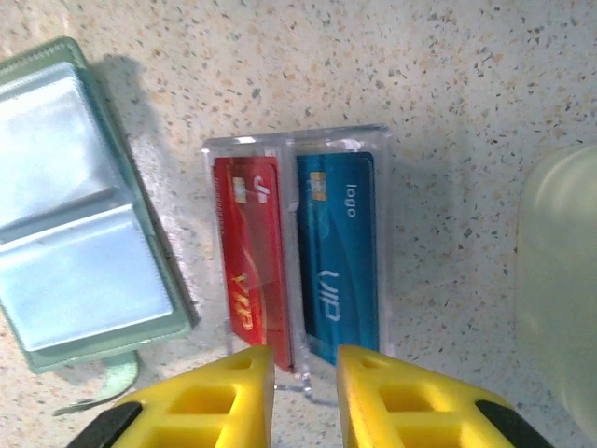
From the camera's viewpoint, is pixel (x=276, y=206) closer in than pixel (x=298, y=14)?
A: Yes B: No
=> A
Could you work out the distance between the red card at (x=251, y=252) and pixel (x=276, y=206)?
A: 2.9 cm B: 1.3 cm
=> A
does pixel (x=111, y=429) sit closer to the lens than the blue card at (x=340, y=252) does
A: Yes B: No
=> A
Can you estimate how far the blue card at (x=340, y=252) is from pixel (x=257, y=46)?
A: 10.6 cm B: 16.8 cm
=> A
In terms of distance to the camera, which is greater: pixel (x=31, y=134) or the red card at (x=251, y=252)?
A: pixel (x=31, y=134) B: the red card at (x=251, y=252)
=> A
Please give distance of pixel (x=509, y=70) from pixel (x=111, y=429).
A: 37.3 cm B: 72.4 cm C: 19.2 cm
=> C
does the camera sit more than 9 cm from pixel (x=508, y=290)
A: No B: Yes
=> B
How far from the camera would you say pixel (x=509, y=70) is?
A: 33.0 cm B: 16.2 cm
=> B
